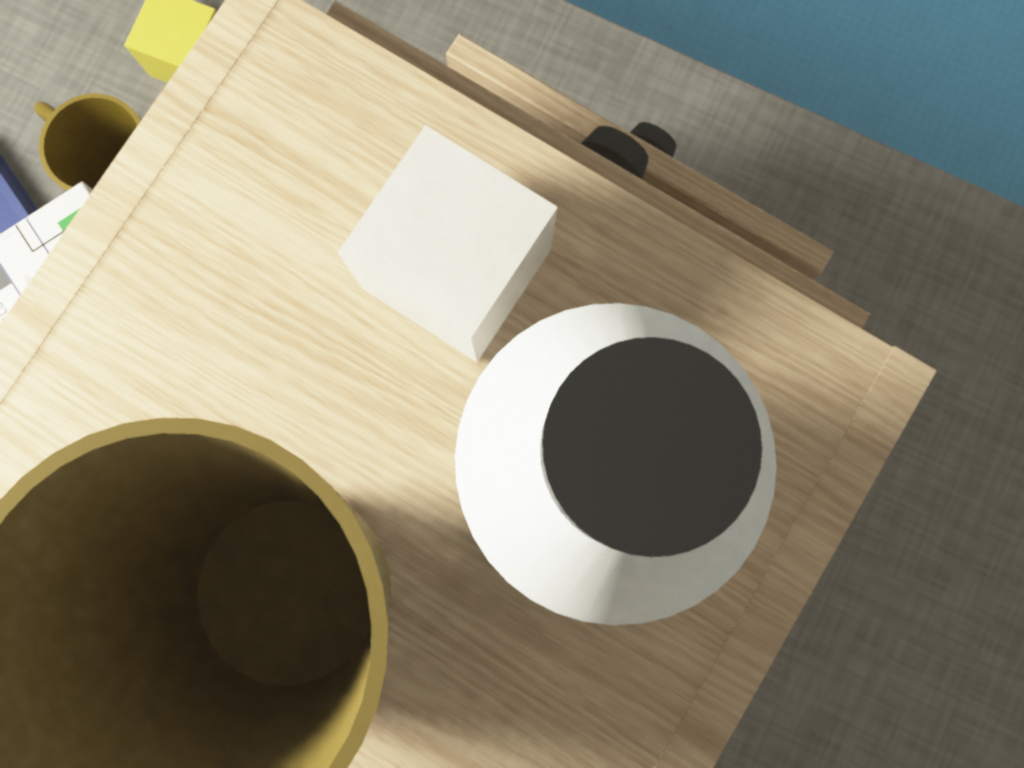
[request] What is the distance between the camera and the cup located at [186, 606]?
(A) 0.076 m (B) 0.114 m (C) 0.171 m (D) 0.258 m
[reply] D
[request] How far is the block located at [450, 242] from me, looking through this camera?
(A) 0.240 m (B) 0.159 m
[reply] A
[request] Which one is farther, camera-wise: point [303, 607] or the bottle located at [615, 464]?
(A) point [303, 607] (B) the bottle located at [615, 464]
[reply] A
[request] Compare point [171, 12] with point [472, 310]: which one is closer to the camera?
(A) point [171, 12] (B) point [472, 310]
[reply] B
[request] Distance between point [472, 310] and the cup located at [186, 606] please
(A) 0.227 m (B) 0.115 m (C) 0.448 m (D) 0.058 m
[reply] B
